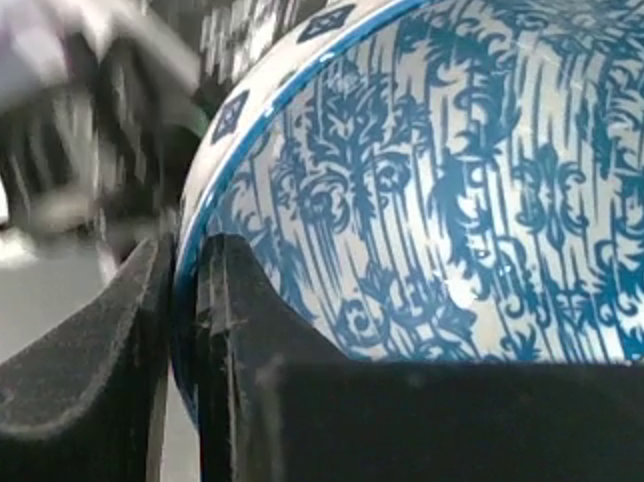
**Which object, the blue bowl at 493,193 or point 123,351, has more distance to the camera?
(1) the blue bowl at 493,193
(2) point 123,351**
(1)

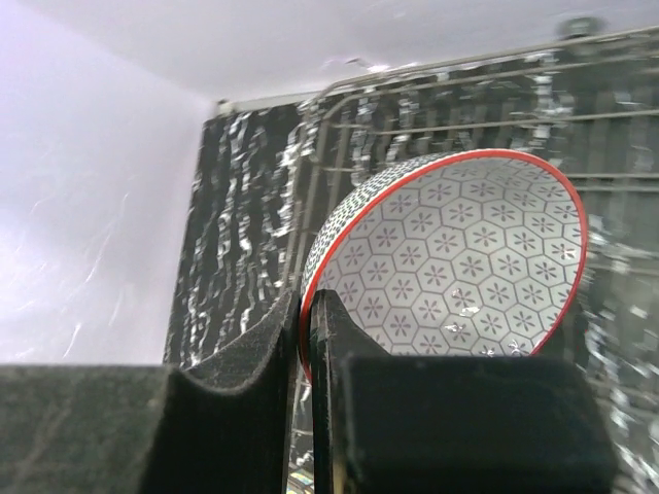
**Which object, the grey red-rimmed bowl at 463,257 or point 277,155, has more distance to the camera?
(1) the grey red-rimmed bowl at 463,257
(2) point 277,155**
(2)

